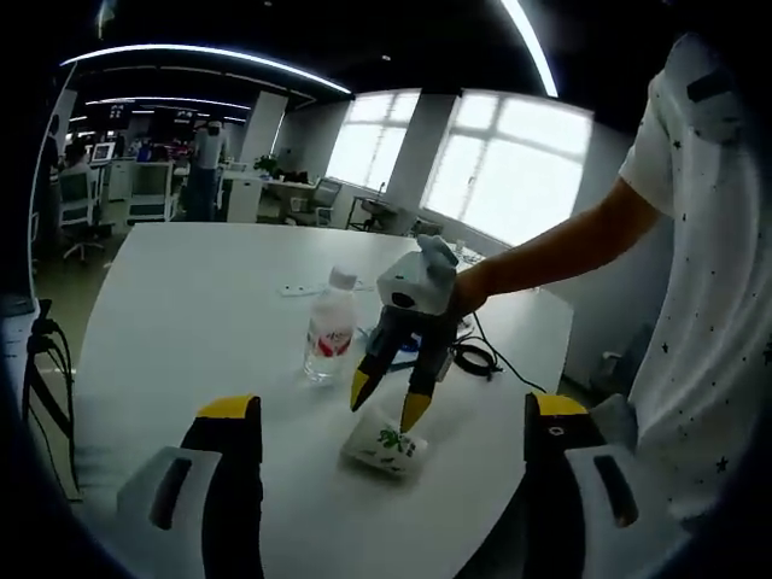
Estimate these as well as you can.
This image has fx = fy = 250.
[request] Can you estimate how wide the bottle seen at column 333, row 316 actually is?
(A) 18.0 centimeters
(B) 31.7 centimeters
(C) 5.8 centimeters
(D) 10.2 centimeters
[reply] C
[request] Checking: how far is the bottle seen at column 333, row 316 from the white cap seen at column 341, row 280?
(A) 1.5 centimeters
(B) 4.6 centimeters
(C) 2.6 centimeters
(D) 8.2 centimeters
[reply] B
